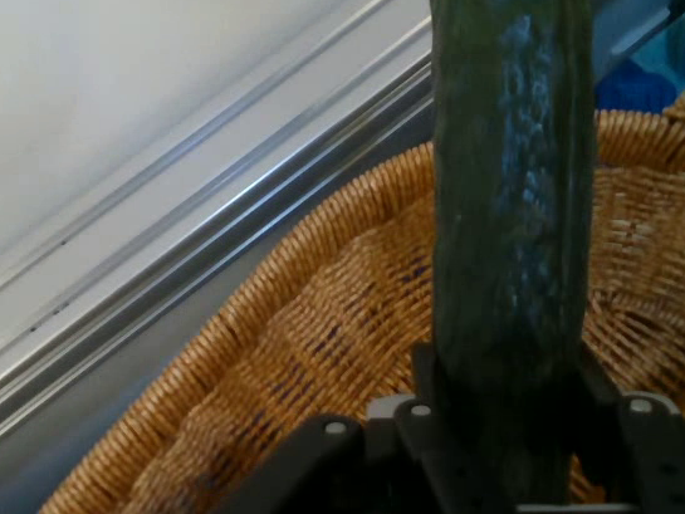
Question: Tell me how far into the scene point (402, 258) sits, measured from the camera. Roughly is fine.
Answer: 31 cm

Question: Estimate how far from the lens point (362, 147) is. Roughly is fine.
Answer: 44 cm

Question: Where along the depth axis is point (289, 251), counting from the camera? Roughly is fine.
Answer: 29 cm

